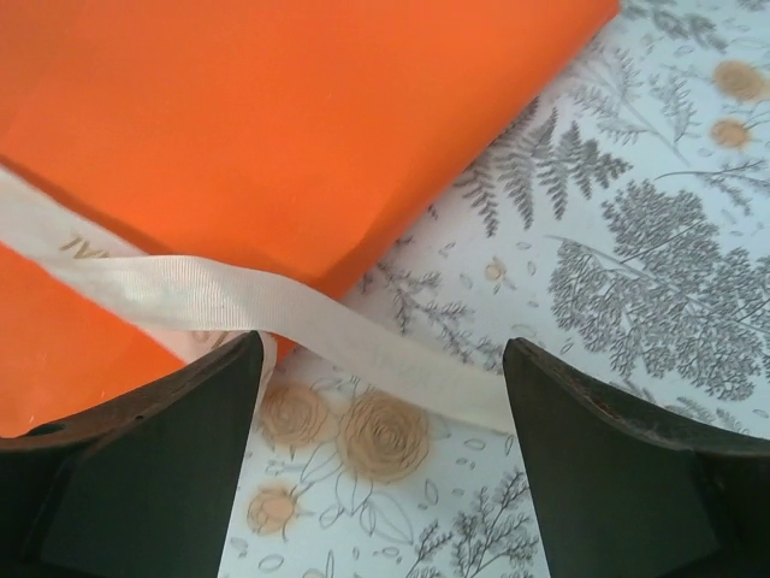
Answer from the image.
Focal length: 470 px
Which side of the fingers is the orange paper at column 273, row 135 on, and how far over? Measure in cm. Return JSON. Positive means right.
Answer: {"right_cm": -4.9}
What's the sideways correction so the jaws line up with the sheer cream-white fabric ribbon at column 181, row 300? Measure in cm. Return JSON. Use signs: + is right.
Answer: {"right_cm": -7.6}
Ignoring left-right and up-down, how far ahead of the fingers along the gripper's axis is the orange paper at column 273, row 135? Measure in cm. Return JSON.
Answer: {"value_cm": 10.5}
